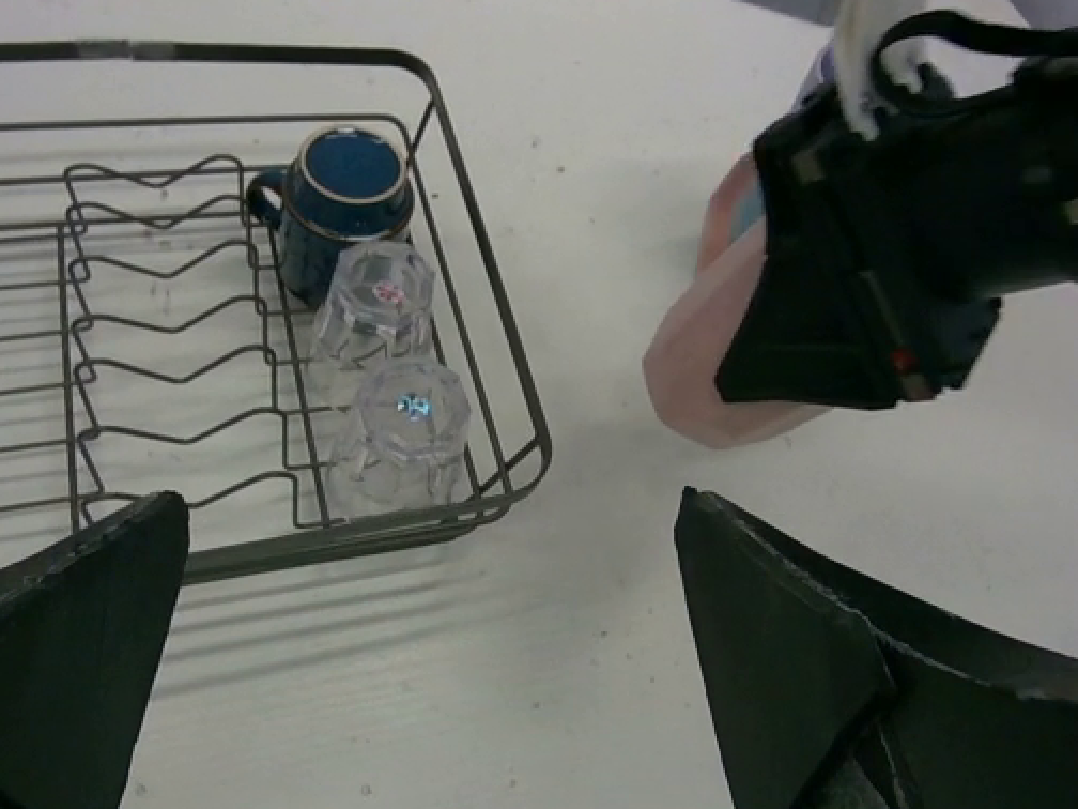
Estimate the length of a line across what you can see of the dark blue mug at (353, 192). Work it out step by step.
Physical size ~ 7.4 cm
Edge pixels: (281, 245), (400, 158)
Apparent size = sqrt((400 - 281)**2 + (245 - 158)**2) = 147 px
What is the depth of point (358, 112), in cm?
55.3
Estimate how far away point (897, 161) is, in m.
0.24
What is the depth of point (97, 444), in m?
0.41
